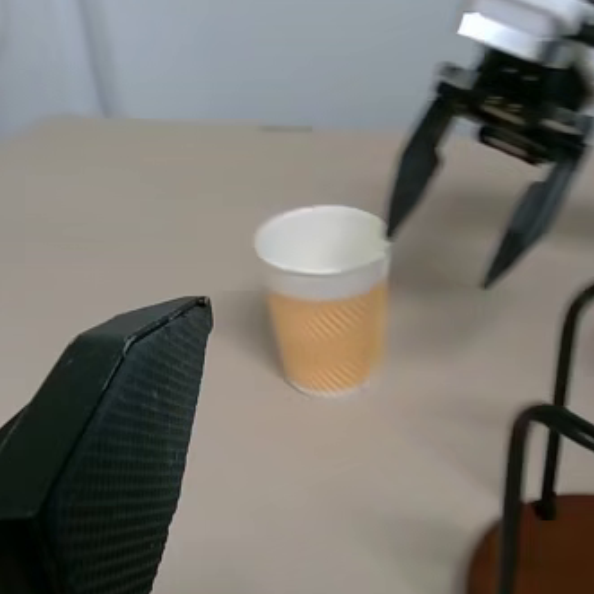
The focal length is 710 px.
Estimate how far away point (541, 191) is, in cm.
32.1
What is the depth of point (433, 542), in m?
0.298
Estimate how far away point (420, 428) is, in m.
0.363
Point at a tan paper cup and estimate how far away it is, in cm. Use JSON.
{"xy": [323, 253], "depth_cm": 38.9}
